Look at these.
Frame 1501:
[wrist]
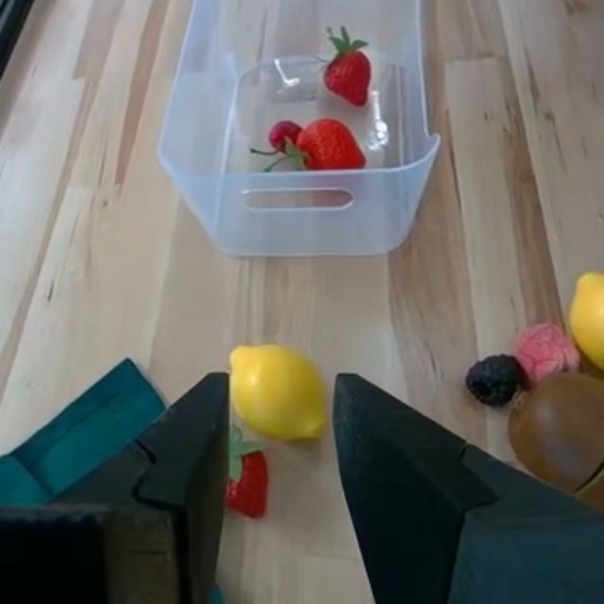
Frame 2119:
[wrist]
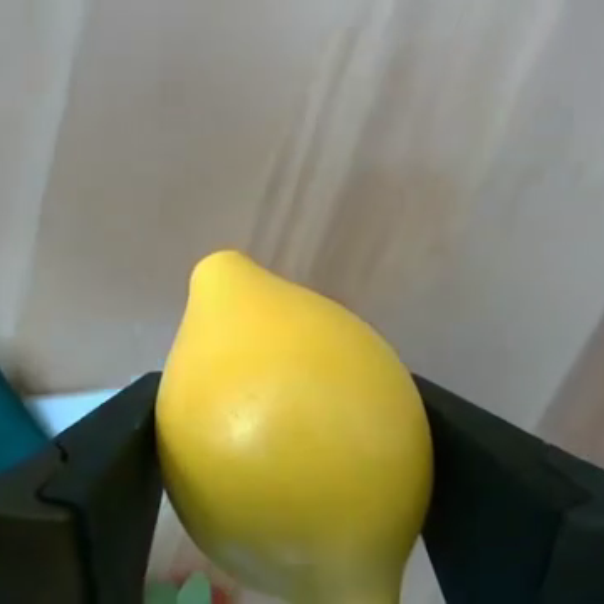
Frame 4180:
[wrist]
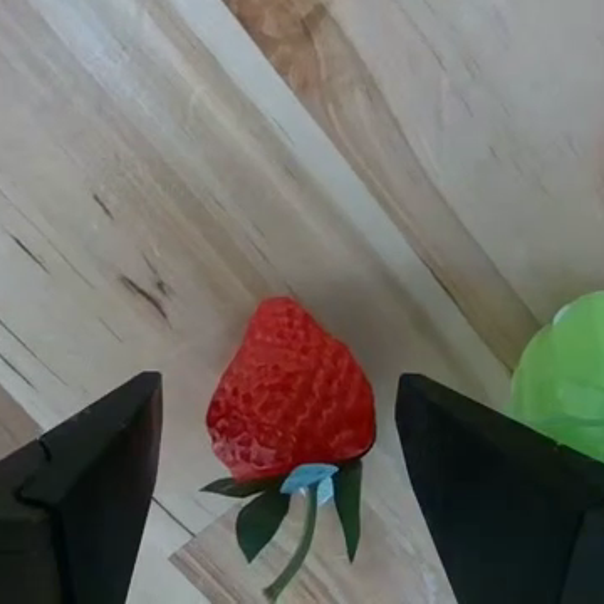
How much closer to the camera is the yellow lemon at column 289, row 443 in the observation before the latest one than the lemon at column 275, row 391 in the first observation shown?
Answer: 18.5 cm
